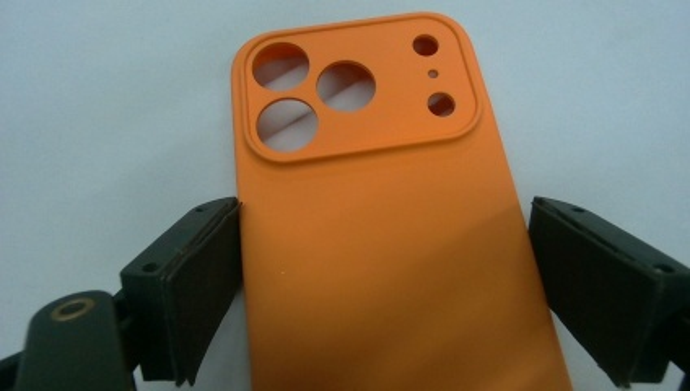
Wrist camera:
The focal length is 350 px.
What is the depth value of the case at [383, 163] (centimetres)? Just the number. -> 8.6
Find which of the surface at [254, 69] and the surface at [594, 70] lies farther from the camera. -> surface at [594, 70]
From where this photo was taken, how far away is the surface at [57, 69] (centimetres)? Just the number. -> 12.1
